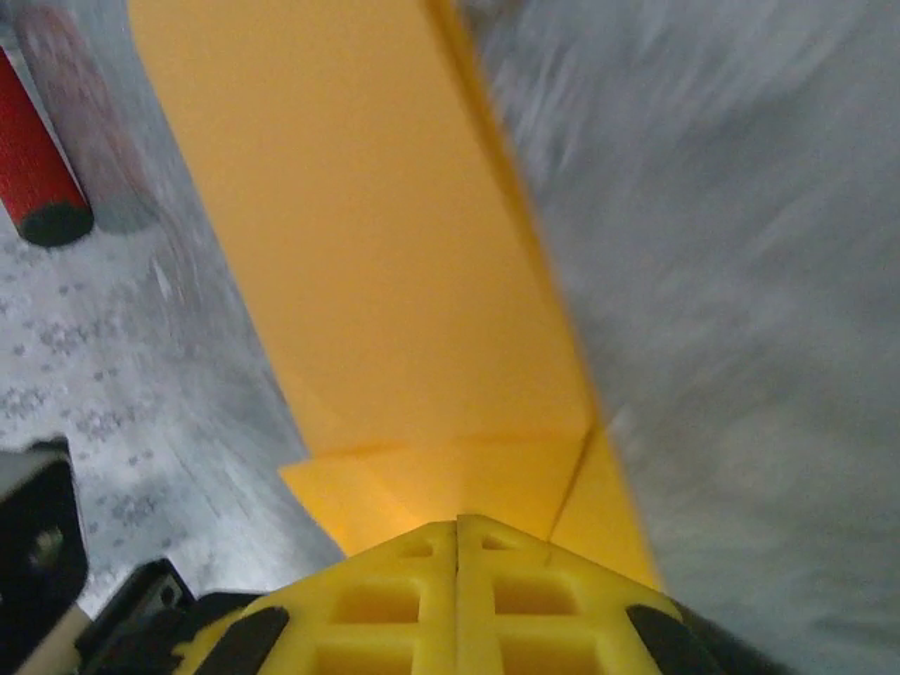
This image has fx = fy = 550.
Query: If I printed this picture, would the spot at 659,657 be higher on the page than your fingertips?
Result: No.
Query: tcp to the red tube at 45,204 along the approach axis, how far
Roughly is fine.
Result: 10 inches forward.
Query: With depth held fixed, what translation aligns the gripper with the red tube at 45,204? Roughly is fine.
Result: Roughly 9 inches left and 0 inches up.
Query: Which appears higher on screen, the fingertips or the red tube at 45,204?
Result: In the photo, the red tube at 45,204 appears higher than the fingertips.
